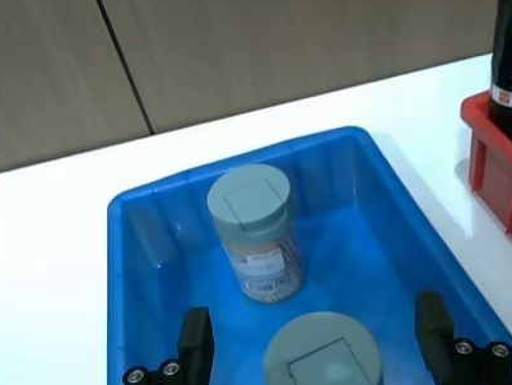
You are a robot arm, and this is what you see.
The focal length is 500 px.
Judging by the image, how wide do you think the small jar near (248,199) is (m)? 0.042 m
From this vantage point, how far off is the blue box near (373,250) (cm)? 34.9 cm
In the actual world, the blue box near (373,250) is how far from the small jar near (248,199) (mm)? 110 mm
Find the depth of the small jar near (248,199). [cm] 28.7 cm
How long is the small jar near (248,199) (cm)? 8.9 cm
